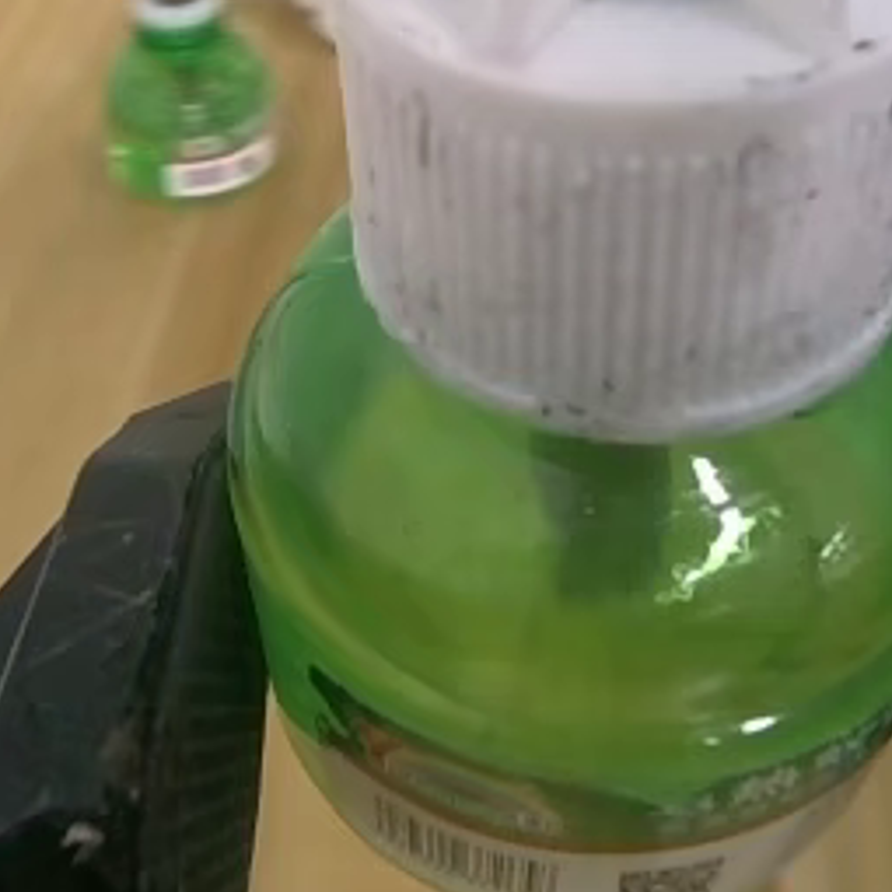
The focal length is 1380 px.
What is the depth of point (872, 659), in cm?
6.9
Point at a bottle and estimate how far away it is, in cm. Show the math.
Position in the image: (190, 85)
Edge pixels: (120, 52), (257, 52)
Size in the image = 257 - 120 = 137 px
True size ~ 3.3 cm
Depth = focal length * true size / size in the image = 1380 * 3.3 / 137 = 33.2 cm
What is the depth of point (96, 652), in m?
0.06
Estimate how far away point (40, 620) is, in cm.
6.6
